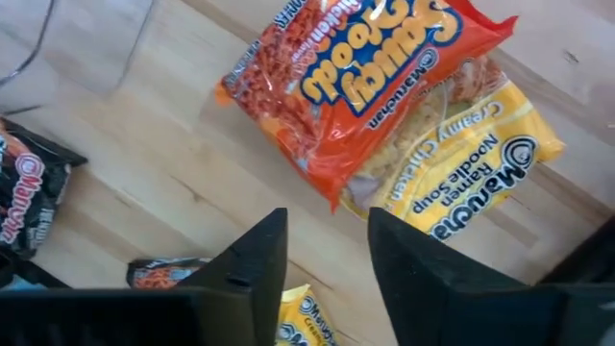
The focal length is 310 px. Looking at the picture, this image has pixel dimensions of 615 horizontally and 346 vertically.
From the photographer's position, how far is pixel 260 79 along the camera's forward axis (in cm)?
20.4

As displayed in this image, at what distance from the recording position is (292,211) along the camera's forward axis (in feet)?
0.874

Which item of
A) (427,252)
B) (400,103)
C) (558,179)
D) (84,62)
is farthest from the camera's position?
(84,62)

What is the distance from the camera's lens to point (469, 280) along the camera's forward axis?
60 mm

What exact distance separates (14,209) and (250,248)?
32.3cm

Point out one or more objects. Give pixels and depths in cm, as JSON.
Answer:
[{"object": "red Saucy Noodle packet", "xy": [360, 86], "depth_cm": 17.5}, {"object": "yellow Creamy Chicken packet", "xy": [461, 178], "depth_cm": 20.1}]

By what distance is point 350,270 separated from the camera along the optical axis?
27.2 cm

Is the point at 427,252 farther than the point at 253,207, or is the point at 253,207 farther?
the point at 253,207

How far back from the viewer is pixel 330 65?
182 millimetres

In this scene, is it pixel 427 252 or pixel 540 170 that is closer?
pixel 427 252

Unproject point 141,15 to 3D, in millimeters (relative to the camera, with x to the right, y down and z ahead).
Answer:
(-128, -122, 242)

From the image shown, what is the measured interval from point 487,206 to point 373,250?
0.488 feet

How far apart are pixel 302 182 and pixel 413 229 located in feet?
0.572

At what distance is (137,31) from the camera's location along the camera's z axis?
24.6 centimetres

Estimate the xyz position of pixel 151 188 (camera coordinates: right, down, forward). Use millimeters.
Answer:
(-141, 16, 285)

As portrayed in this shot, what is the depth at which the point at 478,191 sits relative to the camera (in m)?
0.203

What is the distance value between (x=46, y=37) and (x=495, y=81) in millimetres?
346

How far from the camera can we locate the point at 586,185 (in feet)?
0.720
